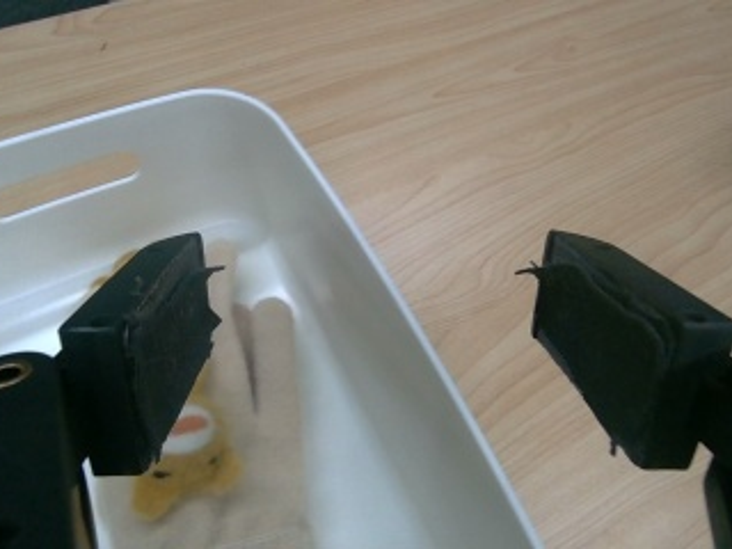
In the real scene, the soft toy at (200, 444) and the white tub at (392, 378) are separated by 8.3 cm, point to point.
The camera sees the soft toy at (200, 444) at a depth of 19.7 cm.
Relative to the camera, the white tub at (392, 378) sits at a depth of 21.1 cm.
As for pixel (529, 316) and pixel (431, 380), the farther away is pixel (529, 316).
